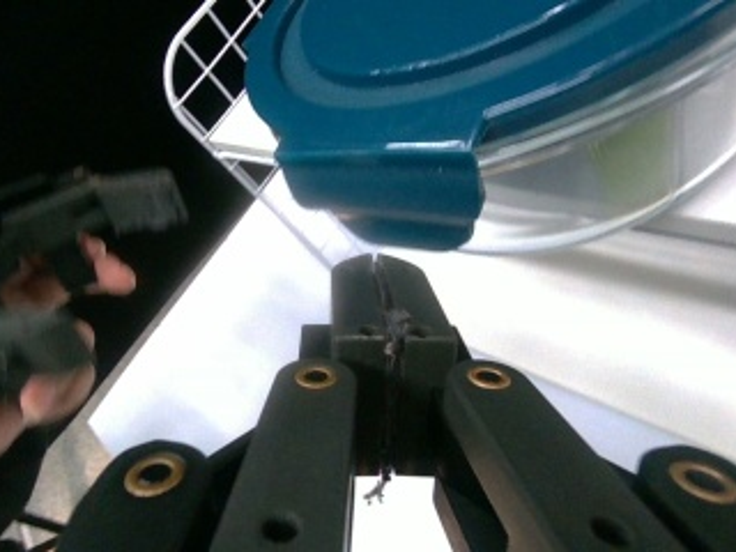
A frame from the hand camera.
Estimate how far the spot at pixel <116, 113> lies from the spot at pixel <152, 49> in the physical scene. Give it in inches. approx. 6.2 inches
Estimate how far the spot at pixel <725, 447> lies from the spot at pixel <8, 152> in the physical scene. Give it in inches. approx. 41.5 inches
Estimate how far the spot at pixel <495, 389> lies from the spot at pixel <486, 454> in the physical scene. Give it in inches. approx. 0.5 inches
